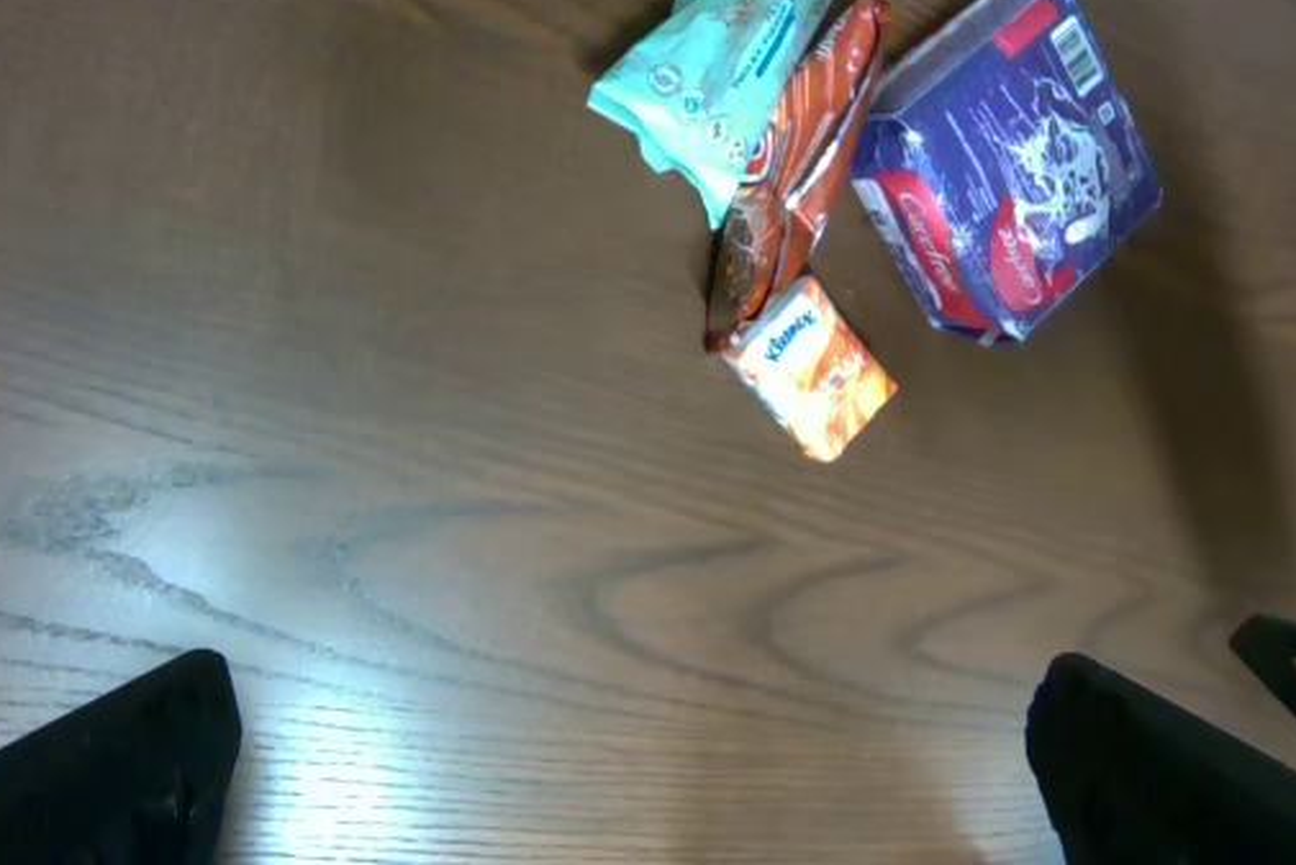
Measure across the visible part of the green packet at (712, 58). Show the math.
True size ≈ 5.7 cm
Endpoints: (656, 28), (778, 94)
Apparent size = √((778 - 656)² + (94 - 28)²) = 139 px
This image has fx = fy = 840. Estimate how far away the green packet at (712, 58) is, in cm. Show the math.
Distance from the camera = focal length × true size / apparent size = 840 × 5.7 / 139 = 34.4 cm
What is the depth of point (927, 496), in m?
0.447
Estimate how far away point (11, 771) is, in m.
0.066
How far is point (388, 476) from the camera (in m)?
0.345
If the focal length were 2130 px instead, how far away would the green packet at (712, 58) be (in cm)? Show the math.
Distance from the camera = focal length × true size / apparent size = 2130 × 5.7 / 139 = 87.3 cm
